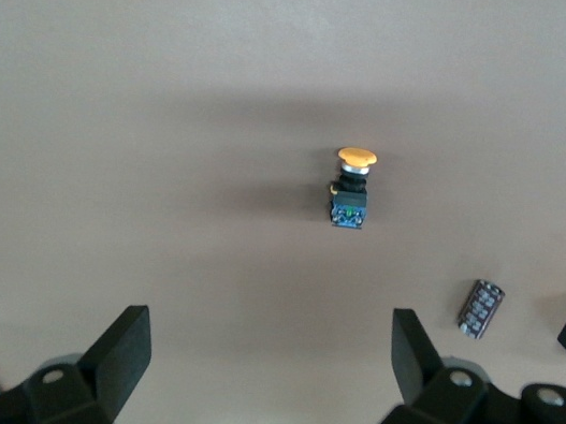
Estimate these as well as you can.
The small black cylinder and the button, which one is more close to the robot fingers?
That's the button.
